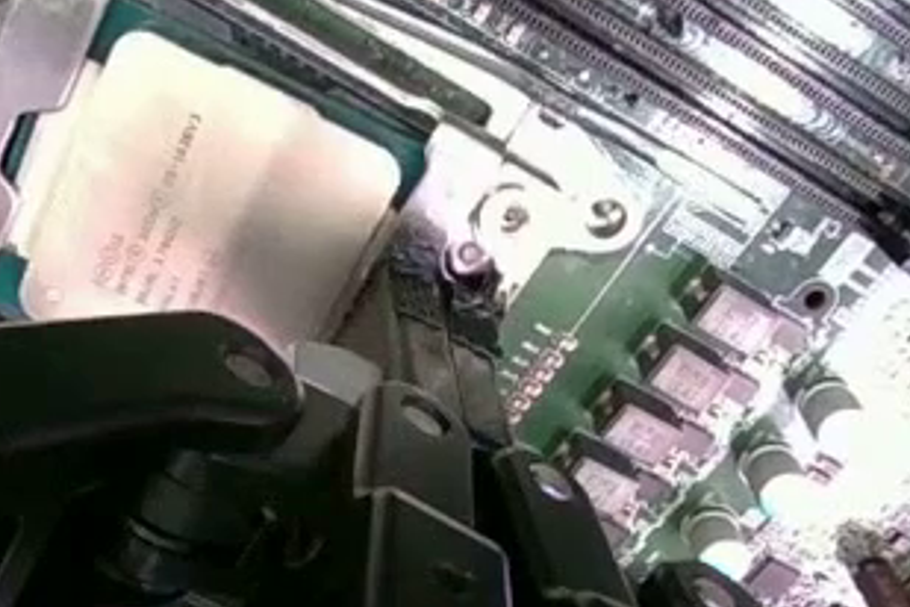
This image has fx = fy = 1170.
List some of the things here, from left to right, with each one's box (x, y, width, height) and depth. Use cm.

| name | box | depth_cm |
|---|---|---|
| cylindrical capacitor | [680, 507, 74, 73] | 17.4 |
| cylindrical capacitor | [739, 442, 77, 77] | 16.6 |
| cylindrical capacitor | [795, 377, 71, 83] | 16.1 |

